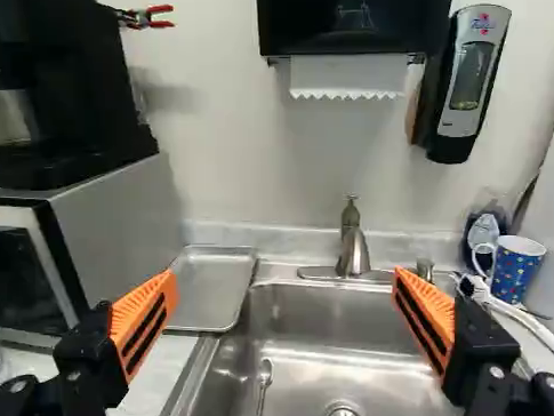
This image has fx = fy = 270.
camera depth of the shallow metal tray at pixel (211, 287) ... 0.705 m
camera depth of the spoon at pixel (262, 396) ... 0.633 m
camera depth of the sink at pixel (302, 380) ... 0.665 m
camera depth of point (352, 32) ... 0.416 m
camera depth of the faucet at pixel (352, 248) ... 0.478 m
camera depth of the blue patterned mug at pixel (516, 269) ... 0.562 m
